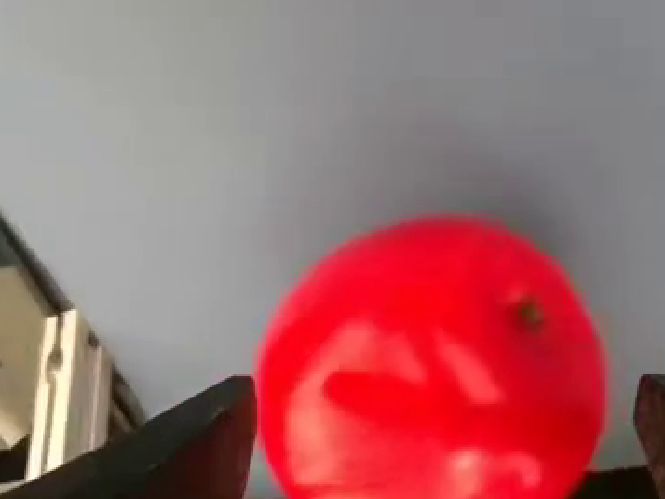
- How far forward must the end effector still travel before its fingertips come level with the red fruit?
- 1.4 cm
